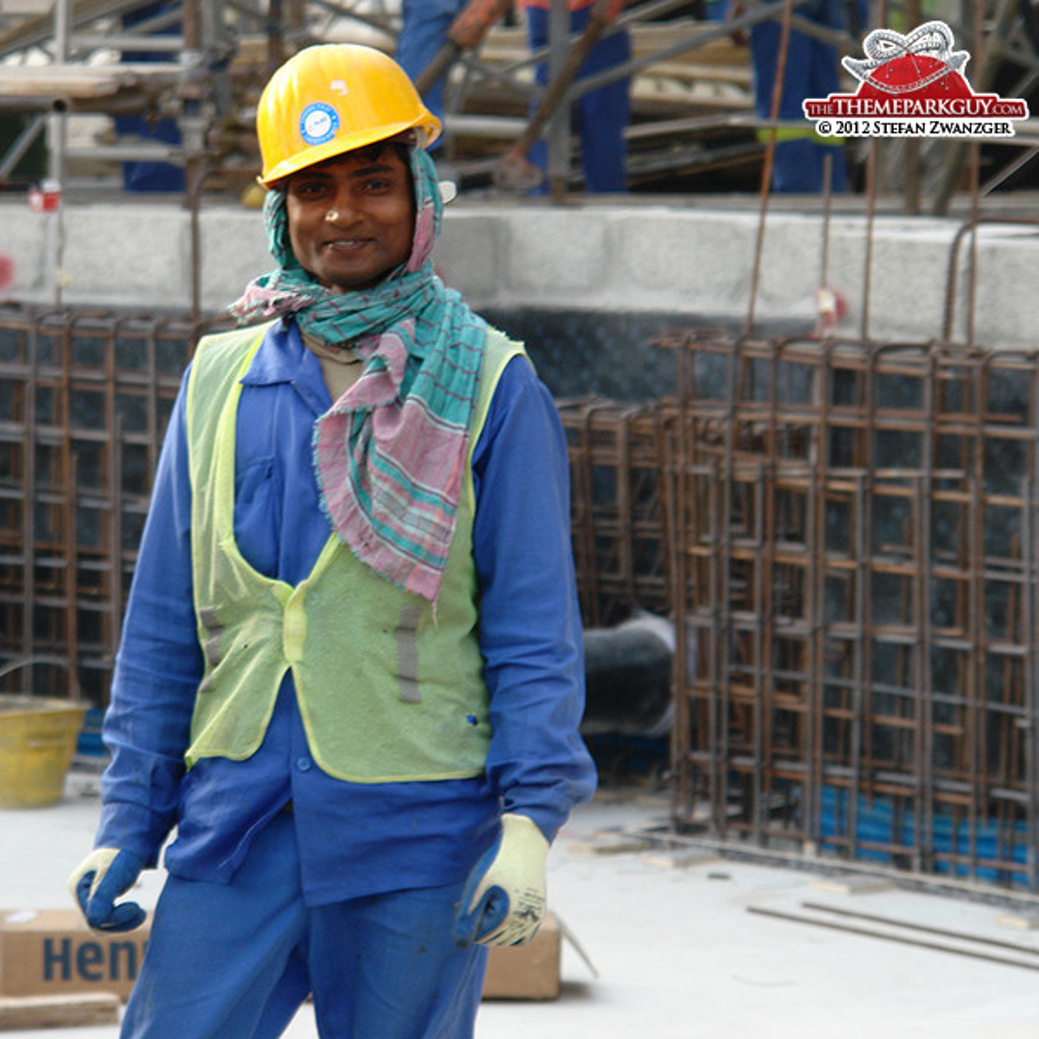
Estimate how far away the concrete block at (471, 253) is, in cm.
1673.4
